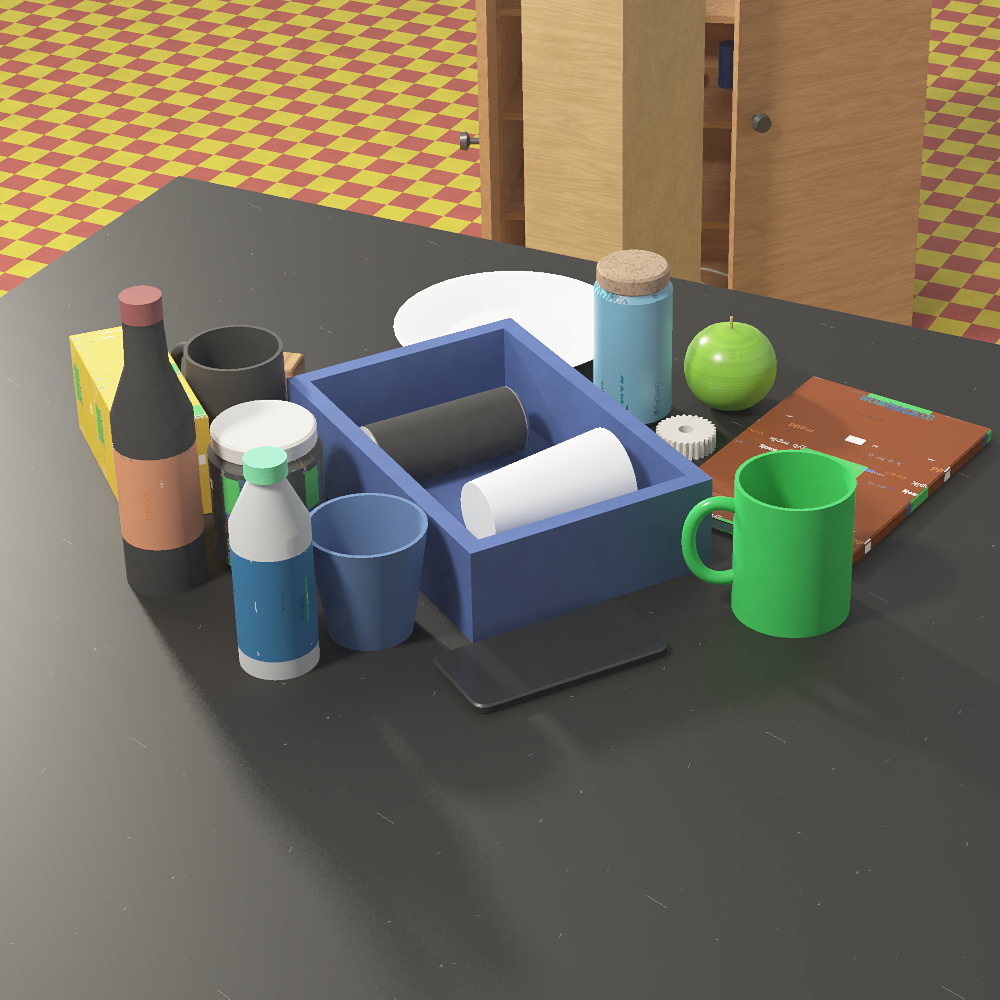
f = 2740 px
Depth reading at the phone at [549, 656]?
Looking through the camera, the phone at [549, 656] is about 1.91 meters away.
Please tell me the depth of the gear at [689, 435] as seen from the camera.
The camera's distance to the gear at [689, 435] comes out to 2.16 meters.
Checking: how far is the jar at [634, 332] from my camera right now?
The camera is separated from the jar at [634, 332] by 2.15 meters.
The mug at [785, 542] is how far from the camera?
Relative to the camera, the mug at [785, 542] sits at a depth of 1.90 meters.
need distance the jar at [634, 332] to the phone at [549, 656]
The direct distance between the jar at [634, 332] and the phone at [549, 656] works out to 0.35 meters.
